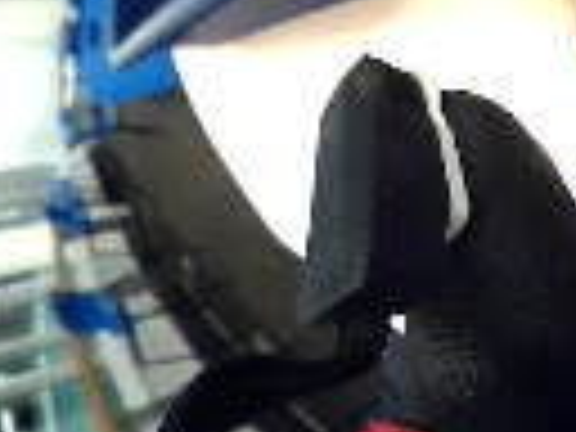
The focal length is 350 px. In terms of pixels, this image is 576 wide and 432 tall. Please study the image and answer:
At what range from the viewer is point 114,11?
0.743 ft

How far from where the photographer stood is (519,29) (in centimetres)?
11.8

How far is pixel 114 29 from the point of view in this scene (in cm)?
22.9

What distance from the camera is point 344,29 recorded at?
0.611 ft

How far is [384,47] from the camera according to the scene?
171 millimetres

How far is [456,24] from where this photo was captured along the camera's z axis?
0.453ft

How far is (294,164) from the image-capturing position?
25.6cm

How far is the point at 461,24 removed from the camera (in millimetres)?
136

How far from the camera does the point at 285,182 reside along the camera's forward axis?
0.270m

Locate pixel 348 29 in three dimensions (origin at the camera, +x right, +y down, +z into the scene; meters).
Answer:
(0.035, -0.110, 0.184)
